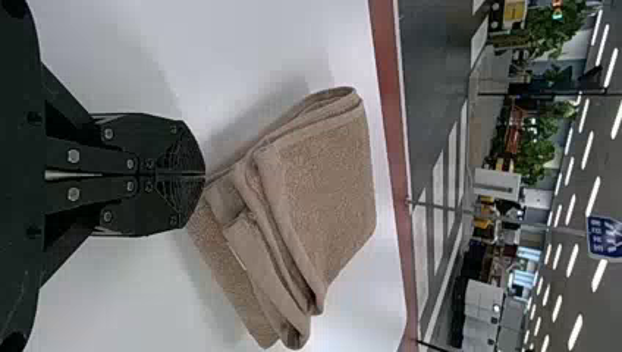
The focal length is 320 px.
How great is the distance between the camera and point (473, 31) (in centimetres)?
577.3

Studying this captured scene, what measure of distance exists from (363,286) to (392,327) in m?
0.254

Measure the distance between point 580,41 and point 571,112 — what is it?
2297 millimetres

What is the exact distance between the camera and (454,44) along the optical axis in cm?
462.8

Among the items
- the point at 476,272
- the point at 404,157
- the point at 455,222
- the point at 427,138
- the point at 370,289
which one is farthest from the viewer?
the point at 476,272

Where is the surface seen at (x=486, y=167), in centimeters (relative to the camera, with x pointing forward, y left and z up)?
(886.1, -491.0, 19.0)

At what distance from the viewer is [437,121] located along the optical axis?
170.82 inches

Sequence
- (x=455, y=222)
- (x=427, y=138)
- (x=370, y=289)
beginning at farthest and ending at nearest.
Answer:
(x=455, y=222)
(x=427, y=138)
(x=370, y=289)

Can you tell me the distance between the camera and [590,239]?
2.567m

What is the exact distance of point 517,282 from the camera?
31.077 ft

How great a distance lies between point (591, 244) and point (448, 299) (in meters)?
4.738

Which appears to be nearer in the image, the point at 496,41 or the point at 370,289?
the point at 370,289

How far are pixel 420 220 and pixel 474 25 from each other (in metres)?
4.067

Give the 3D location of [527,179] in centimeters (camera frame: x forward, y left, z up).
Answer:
(966.7, -663.4, -15.3)

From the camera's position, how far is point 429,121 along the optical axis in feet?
13.069

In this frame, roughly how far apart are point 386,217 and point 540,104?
13.506 meters

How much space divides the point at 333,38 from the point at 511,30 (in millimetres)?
8884

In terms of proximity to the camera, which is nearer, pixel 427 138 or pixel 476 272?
pixel 427 138

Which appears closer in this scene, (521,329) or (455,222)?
(455,222)

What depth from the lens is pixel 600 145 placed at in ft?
24.627

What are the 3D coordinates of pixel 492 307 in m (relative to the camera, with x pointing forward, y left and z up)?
(7.120, -4.093, -3.001)

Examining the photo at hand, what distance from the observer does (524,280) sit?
9.392 meters

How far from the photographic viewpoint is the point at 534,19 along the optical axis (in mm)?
7385
